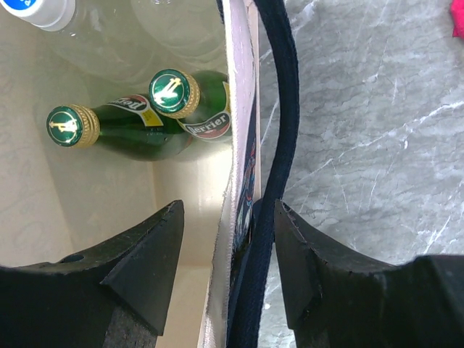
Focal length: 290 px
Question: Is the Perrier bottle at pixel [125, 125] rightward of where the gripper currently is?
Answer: nope

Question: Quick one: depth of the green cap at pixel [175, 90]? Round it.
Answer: 16cm

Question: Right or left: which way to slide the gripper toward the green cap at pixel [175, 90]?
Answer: left

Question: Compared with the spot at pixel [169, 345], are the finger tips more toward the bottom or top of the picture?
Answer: top

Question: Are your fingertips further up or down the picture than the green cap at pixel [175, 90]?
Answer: down

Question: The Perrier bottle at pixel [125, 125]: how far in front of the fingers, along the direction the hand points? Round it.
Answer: 8cm

